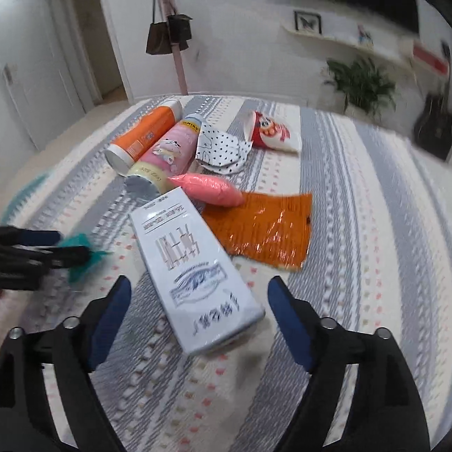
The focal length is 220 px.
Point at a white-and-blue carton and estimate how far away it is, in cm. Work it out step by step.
Position in the image: (198, 278)
Opposite edges: (155, 289), (224, 250)
Size in pixels = √((224 - 155)² + (289 - 250)²) = 79 px
Real size ≈ 5.3 cm
Depth = focal length · real size / size in pixels = 220 · 5.3 / 79 = 14.8 cm
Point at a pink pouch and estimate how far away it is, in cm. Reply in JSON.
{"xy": [208, 190], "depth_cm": 18.9}
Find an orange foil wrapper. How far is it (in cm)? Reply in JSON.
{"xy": [267, 229], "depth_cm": 18.8}
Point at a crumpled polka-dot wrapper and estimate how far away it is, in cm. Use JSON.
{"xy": [222, 150], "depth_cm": 26.9}
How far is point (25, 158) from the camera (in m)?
1.512
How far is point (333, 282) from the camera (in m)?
0.152
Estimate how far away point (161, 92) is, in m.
1.581
